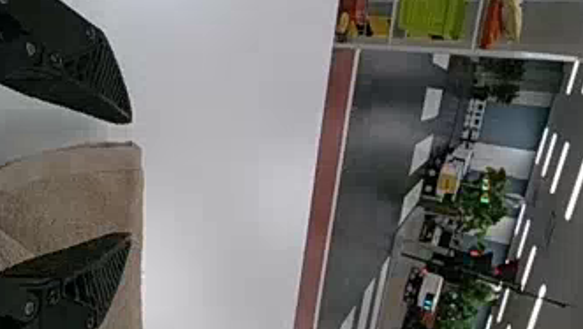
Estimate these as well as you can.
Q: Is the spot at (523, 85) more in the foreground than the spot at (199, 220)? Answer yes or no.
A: No.
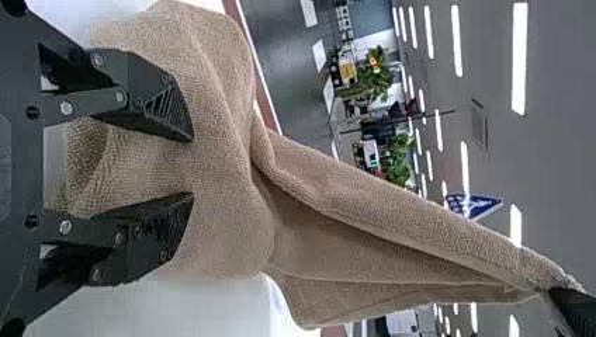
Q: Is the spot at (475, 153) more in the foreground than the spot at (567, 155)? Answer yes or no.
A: No.
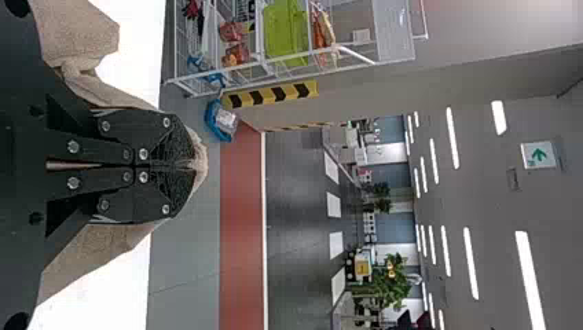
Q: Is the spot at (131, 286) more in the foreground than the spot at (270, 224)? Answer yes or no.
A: Yes.
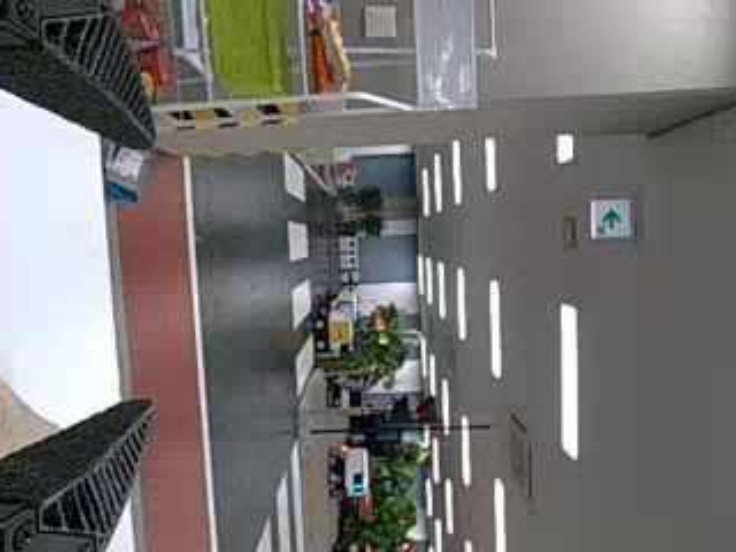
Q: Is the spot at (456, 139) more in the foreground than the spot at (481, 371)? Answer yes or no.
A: Yes.
